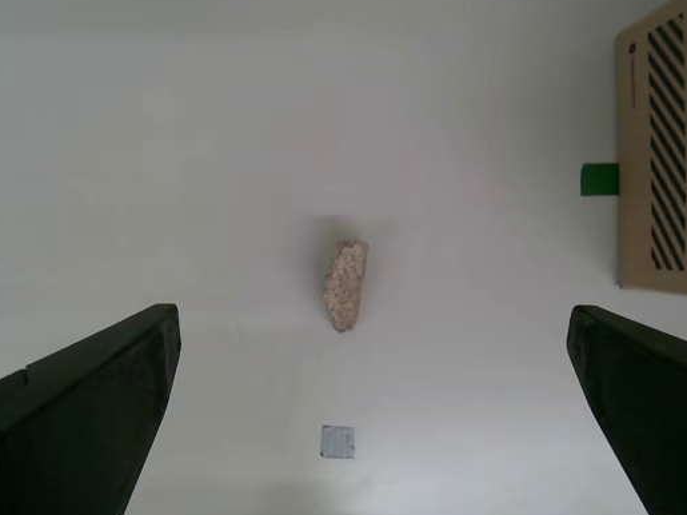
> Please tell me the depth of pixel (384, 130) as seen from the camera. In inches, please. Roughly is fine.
16 in or so.
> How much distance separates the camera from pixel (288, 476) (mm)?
The camera is 400 mm from pixel (288, 476).
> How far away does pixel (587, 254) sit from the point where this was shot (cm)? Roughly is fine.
About 41 cm from the camera.
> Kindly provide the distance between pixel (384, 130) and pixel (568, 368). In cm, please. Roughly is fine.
Close to 23 cm.
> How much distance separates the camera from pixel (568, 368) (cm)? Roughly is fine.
Depth: 41 cm.
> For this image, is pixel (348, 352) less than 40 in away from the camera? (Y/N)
Y
